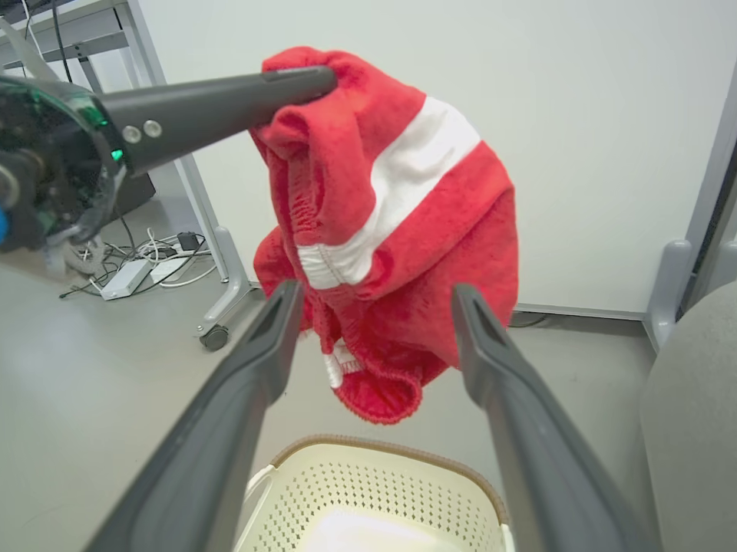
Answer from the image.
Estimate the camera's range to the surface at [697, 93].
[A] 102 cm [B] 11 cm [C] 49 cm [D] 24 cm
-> C
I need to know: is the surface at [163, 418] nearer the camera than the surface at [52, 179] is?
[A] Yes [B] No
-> B
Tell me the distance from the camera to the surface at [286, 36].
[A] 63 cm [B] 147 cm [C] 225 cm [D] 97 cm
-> A
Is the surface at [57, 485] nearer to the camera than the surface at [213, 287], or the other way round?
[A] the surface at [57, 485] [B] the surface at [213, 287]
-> A
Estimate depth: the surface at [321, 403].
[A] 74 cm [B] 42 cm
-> A
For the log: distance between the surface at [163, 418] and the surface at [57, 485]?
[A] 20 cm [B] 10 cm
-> A
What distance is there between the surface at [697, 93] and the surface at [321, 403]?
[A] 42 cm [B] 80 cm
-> B
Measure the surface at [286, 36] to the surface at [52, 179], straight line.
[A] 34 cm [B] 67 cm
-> B
